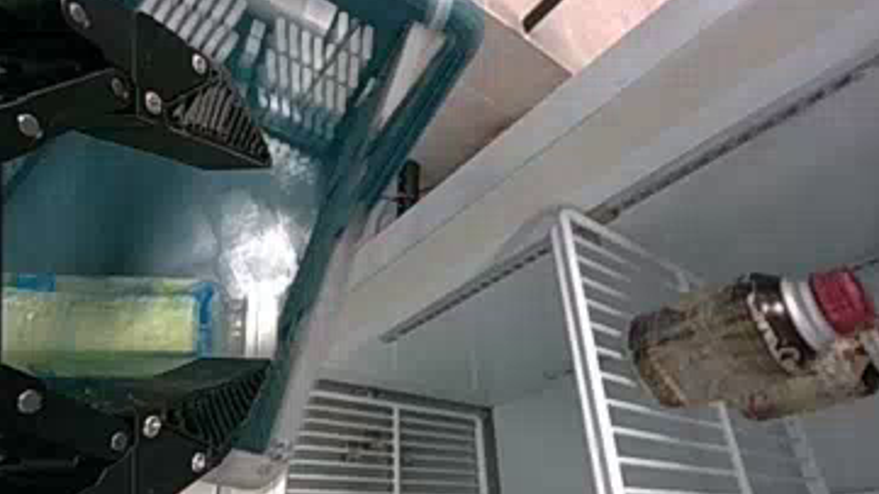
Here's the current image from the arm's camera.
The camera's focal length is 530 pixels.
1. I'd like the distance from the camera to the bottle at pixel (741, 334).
29.9 centimeters
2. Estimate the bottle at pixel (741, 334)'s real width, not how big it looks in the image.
6.0 centimeters
